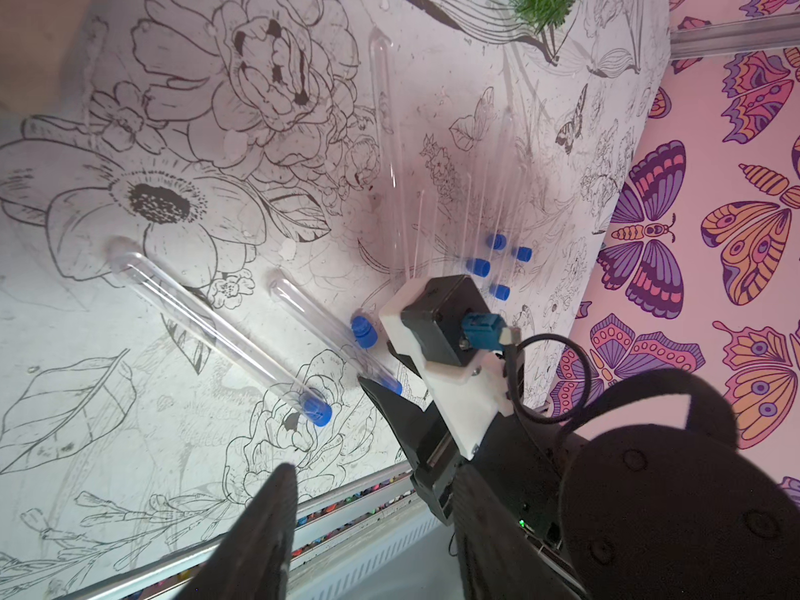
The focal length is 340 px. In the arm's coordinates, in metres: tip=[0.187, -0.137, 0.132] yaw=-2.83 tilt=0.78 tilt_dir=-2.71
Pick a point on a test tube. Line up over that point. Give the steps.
Test tube: at (152, 284)
Spot straight below the gripper: (214, 329)
Error right in the image ≈ -0.021 m
Error up in the image ≈ 0.029 m
Image right, in the arm's axes = (cos(yaw), sin(yaw)) = (cos(-2.83), sin(-2.83)) = (-0.952, -0.307)
Image up, in the arm's axes = (-sin(yaw), cos(yaw)) = (0.307, -0.952)
Move = error right × image right + error up × image up = -0.021 × (-0.952, -0.307) + 0.029 × (0.307, -0.952) = (0.029, -0.021) m
New position = tip + move = (0.187, -0.137) + (0.029, -0.021) = (0.216, -0.158) m
Distance to move = √(0.029² + (-0.021)²) = 0.036 m
Lined up before moving (within 0.02 m)? 0.036 ≥ 0.02, so no
